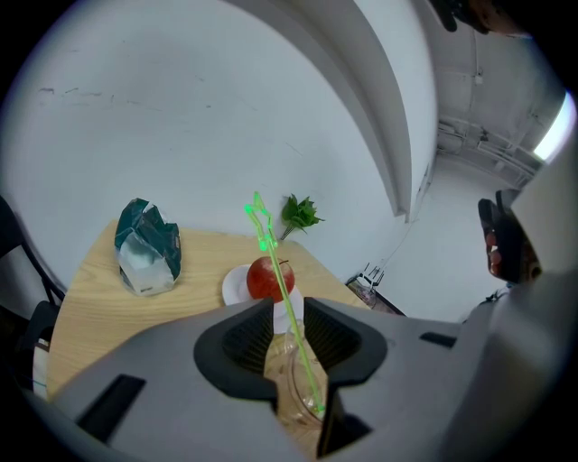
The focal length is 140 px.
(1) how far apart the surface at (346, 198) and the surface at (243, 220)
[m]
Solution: 0.553 metres.
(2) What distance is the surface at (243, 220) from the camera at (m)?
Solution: 0.417 metres.
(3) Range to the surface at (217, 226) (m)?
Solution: 0.374 metres.
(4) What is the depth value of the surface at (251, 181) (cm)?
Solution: 37.1 centimetres.
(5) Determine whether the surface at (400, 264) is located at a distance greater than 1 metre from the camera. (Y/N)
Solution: Y.
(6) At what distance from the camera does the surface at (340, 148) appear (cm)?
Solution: 49.7 centimetres.
